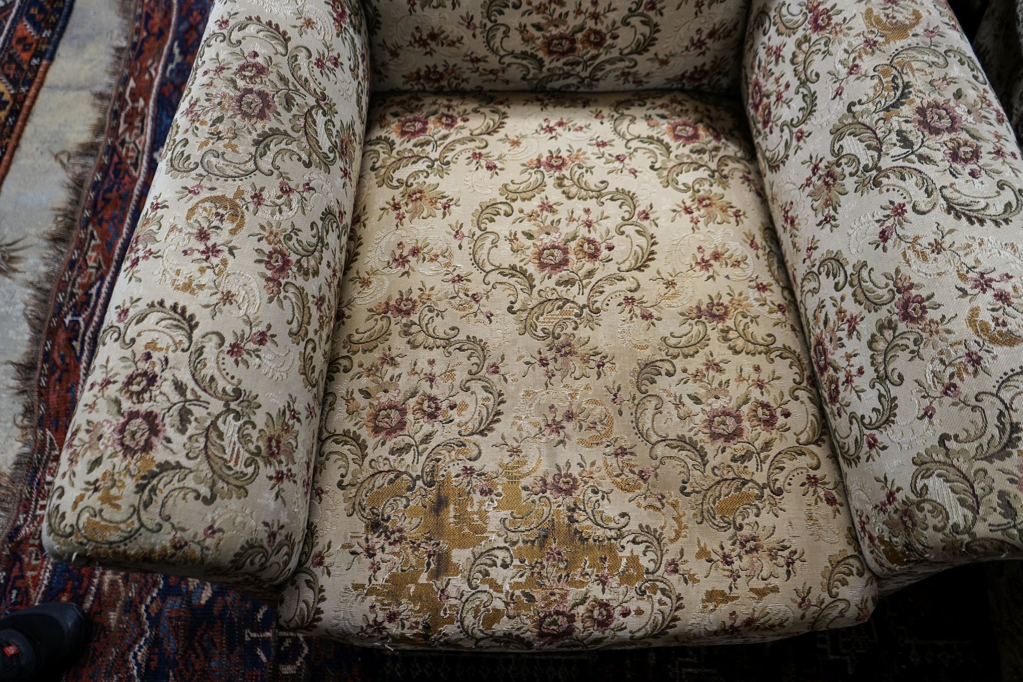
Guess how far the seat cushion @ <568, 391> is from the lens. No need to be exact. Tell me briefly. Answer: About 79 cm.
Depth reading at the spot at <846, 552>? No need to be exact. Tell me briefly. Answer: Roughly 73 cm from the viewpoint.
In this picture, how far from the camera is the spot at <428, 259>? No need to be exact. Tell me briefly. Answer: Somewhere near 84 cm.
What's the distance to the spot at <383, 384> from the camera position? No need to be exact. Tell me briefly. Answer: About 79 cm from the camera.
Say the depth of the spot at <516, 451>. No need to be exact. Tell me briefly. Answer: Around 77 cm.
